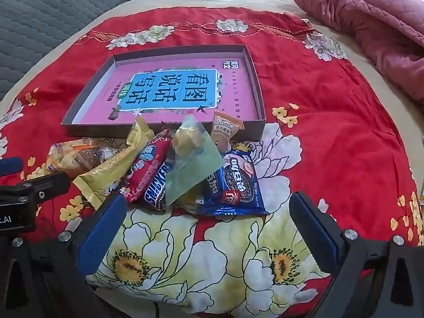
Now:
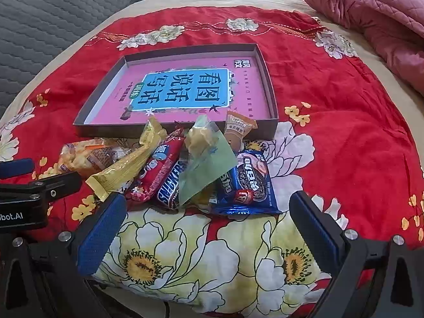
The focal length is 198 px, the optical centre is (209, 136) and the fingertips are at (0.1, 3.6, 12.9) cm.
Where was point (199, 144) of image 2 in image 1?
[186, 144]
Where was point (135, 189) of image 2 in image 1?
[122, 189]
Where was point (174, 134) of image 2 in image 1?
[161, 135]
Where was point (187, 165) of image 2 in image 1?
[174, 166]
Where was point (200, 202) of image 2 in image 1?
[187, 202]
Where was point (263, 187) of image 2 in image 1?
[250, 188]
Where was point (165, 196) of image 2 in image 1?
[152, 196]
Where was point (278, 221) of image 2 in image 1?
[265, 222]
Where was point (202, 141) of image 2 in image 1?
[189, 142]
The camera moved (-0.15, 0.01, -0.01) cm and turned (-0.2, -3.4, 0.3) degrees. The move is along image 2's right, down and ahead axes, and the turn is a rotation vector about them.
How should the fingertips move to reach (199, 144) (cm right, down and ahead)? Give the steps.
Match in image 1: (186, 144)
Lens distortion: small
Corrected for the turn = (186, 144) rotated by (0.2, 3.4, -0.3) degrees = (198, 143)
Shift in x = 198 - 199 = -1 px, too small to triangulate
Estimated depth ~ 19.5 cm
Right of the camera = (x - centre x) * depth / focal length = (199 - 209) * 19.5 / 198 = -1.0 cm
Down from the camera = (y - centre y) * depth / focal length = (144 - 136) * 19.5 / 198 = 0.8 cm
From the fingertips = (right, down, depth) - fingertips = (-1.0, 0.8, 19.5) - (0.1, 3.6, 12.9) = (-1.1, -2.8, 6.6) cm
Between the fingers? no
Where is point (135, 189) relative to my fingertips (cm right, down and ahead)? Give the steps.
Match in image 1: (122, 189)
Lens distortion: too large to triangulate
Estimated depth ~ 18.3 cm
Right of the camera ~ -7.4 cm
Down from the camera ~ 5.3 cm
From the fingertips = (right, down, depth) - fingertips = (-7.4, 5.3, 18.3) - (0.1, 3.6, 12.9) = (-7.5, 1.7, 5.4) cm
Between the fingers? no
